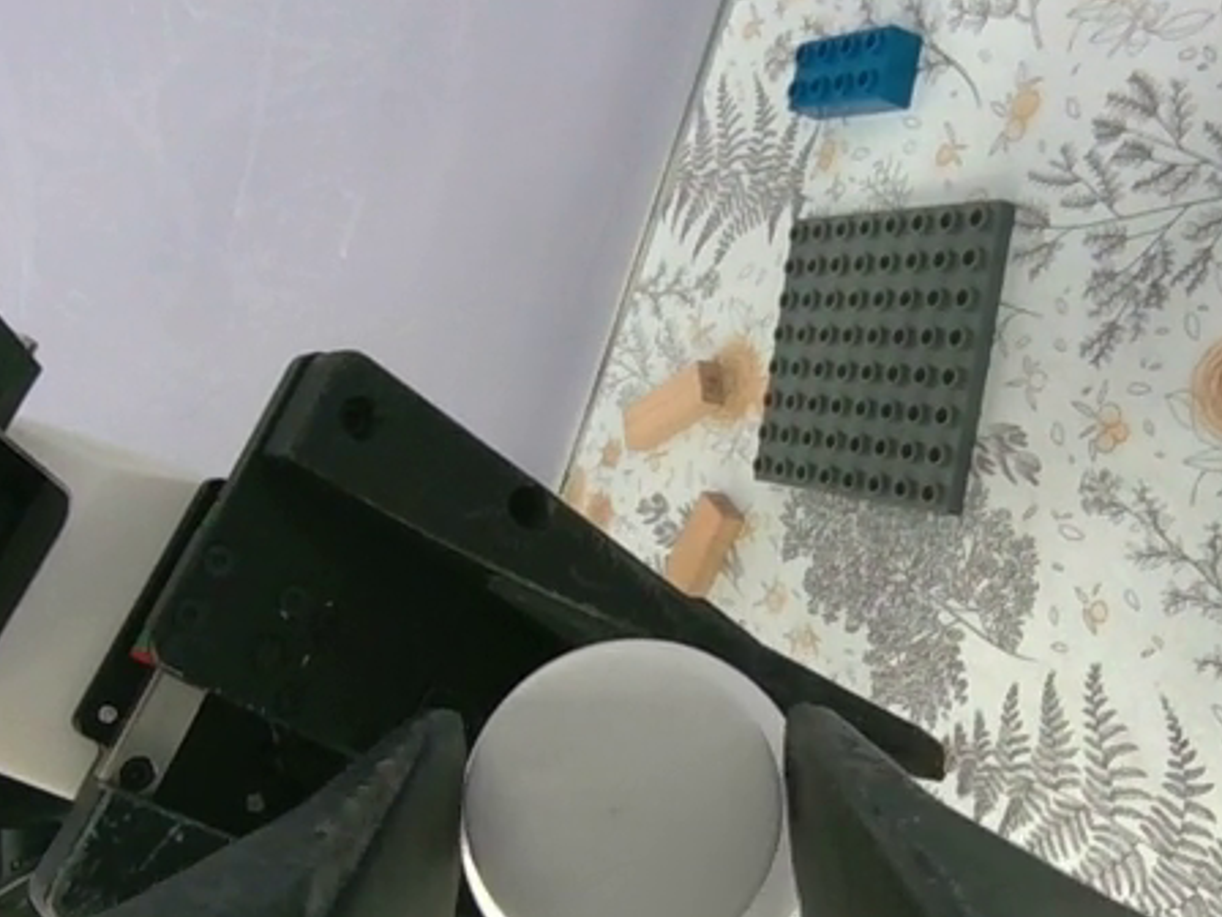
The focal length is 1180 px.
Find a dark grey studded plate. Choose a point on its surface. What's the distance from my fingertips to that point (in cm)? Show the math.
Where the fingertips would meet: at (624, 723), depth ≈ 14.9 cm
Dark grey studded plate: at (896, 350), depth ≈ 51.1 cm
Forward = object depth - fingertip depth = 51.1 - 14.9 = 36.2 cm
Right of the fingertips ≈ 11.6 cm
Down from the fingertips ≈ -11.7 cm
Distance = √(forward² + right² + down²) = √(36.2² + 11.6² + (-11.7)²) = 39.8 cm
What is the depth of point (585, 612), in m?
0.202
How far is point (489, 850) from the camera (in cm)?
14.3
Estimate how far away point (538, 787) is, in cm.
14.4
